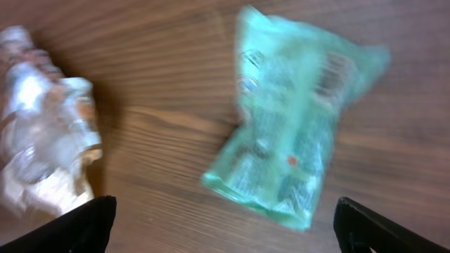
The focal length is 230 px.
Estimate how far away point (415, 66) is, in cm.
13.4
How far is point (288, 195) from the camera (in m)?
0.162
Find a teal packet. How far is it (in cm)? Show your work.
Position in the image: (295, 120)
Opposite edges: (261, 213), (317, 26)
Apparent size = sqrt((317 - 261)**2 + (213 - 26)**2) = 195 px
Real size ~ 13.4 cm
Depth = focal length * real size / apparent size = 230 * 13.4 / 195 = 15.8 cm
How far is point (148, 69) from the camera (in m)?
0.202
